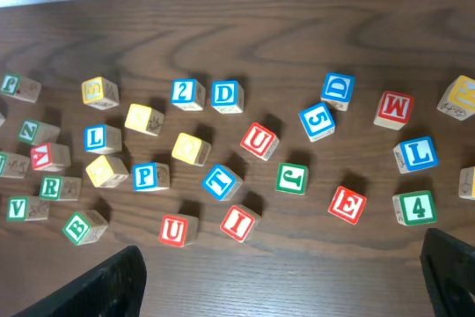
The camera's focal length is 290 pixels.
If the gripper was sweeping rightward in the camera view to line up with the yellow-faced cube at <144, 120> and stopped now, which describes its error, overshot or stopped short?
overshot

If you stood where the camera is, facing the same way, which way, right or left, would you turn your head to look straight at the yellow-faced cube at <144, 120>?
left

